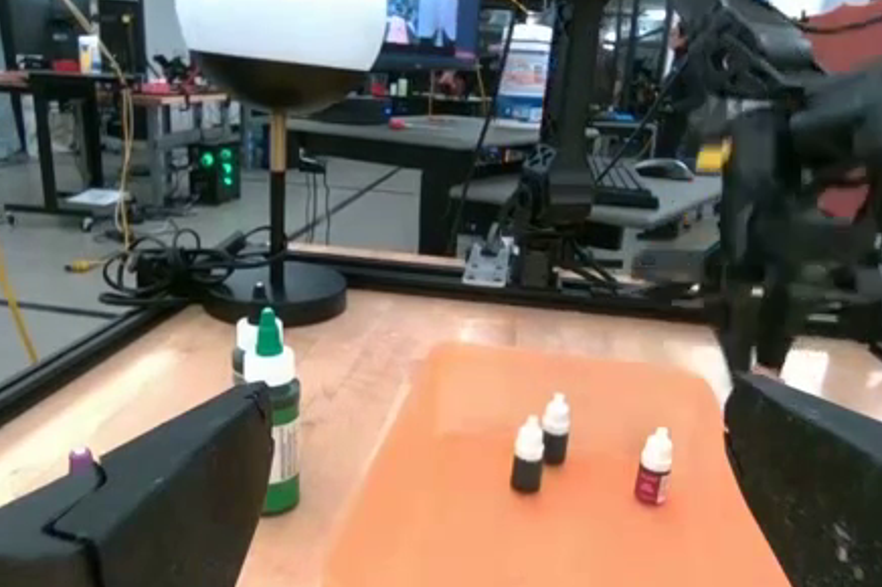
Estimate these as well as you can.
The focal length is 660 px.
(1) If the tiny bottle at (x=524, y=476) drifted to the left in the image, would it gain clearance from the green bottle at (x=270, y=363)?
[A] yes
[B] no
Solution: B
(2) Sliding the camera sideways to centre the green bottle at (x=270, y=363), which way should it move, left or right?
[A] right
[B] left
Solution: B
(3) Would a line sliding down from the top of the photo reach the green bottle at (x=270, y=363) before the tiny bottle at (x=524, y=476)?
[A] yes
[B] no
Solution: A
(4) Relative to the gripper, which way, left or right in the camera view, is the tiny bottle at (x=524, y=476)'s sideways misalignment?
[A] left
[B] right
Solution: B
